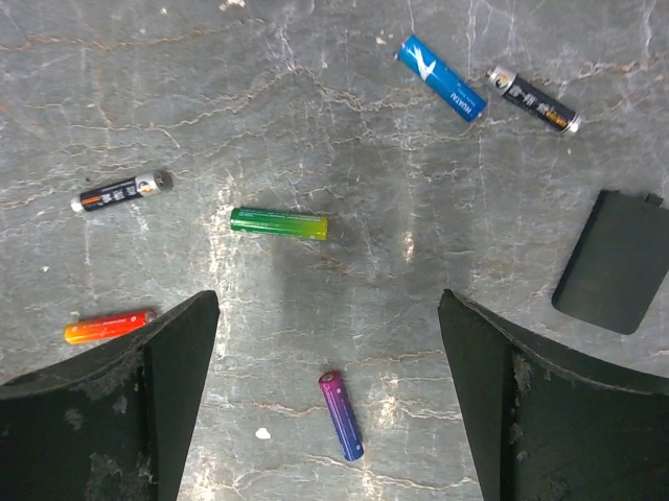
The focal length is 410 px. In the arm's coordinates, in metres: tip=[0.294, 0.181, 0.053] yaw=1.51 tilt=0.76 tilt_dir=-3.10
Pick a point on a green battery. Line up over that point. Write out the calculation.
Green battery: pixel (245, 219)
Going straight down, the gripper lands at: (335, 278)
Error right in the picture: about -0.039 m
Error up in the picture: about 0.028 m
Picture right, in the arm's axes = (cos(yaw), sin(yaw)) = (cos(1.51), sin(1.51)) = (0.061, 0.998)
Picture up, in the arm's axes = (-sin(yaw), cos(yaw)) = (-0.998, 0.061)
Move = error right * picture right + error up * picture up = -0.039 * (0.061, 0.998) + 0.028 * (-0.998, 0.061) = (-0.030, -0.037) m
Target = tip + move = (0.294, 0.181) + (-0.030, -0.037) = (0.264, 0.144) m
Length of the move = sqrt((-0.030)^2 + (-0.037)^2) = 0.048 m
Lined up before moving (within 0.02 m)? 0.048 >= 0.02, so no
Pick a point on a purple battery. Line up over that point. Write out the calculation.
Purple battery: pixel (330, 383)
Going straight down, the gripper lands at: (335, 278)
Error right in the picture: about -0.001 m
Error up in the picture: about -0.049 m
Picture right, in the arm's axes = (cos(yaw), sin(yaw)) = (cos(1.51), sin(1.51)) = (0.061, 0.998)
Picture up, in the arm's axes = (-sin(yaw), cos(yaw)) = (-0.998, 0.061)
Move = error right * picture right + error up * picture up = -0.001 * (0.061, 0.998) + (-0.049) * (-0.998, 0.061) = (0.049, -0.004) m
Target = tip + move = (0.294, 0.181) + (0.049, -0.004) = (0.343, 0.177) m
Length of the move = sqrt(0.049^2 + (-0.004)^2) = 0.049 m
Lined up before moving (within 0.02 m)? 0.049 >= 0.02, so no
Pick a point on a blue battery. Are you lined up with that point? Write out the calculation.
Blue battery: pixel (414, 52)
Going straight down, the gripper lands at: (335, 278)
Error right in the picture: about 0.033 m
Error up in the picture: about 0.094 m
Picture right, in the arm's axes = (cos(yaw), sin(yaw)) = (cos(1.51), sin(1.51)) = (0.061, 0.998)
Picture up, in the arm's axes = (-sin(yaw), cos(yaw)) = (-0.998, 0.061)
Move = error right * picture right + error up * picture up = 0.033 * (0.061, 0.998) + 0.094 * (-0.998, 0.061) = (-0.092, 0.039) m
Target = tip + move = (0.294, 0.181) + (-0.092, 0.039) = (0.202, 0.220) m
Length of the move = sqrt((-0.092)^2 + 0.039^2) = 0.100 m
Lined up (within 0.02 m)? 0.100 >= 0.02, so no
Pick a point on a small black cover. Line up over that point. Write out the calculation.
Small black cover: pixel (612, 279)
Going straight down, the gripper lands at: (335, 278)
Error right in the picture: about 0.121 m
Error up in the picture: about 0.001 m
Picture right, in the arm's axes = (cos(yaw), sin(yaw)) = (cos(1.51), sin(1.51)) = (0.061, 0.998)
Picture up, in the arm's axes = (-sin(yaw), cos(yaw)) = (-0.998, 0.061)
Move = error right * picture right + error up * picture up = 0.121 * (0.061, 0.998) + 0.001 * (-0.998, 0.061) = (0.006, 0.121) m
Target = tip + move = (0.294, 0.181) + (0.006, 0.121) = (0.300, 0.302) m
Length of the move = sqrt(0.006^2 + 0.121^2) = 0.121 m
Lined up before moving (within 0.02 m)? 0.121 >= 0.02, so no
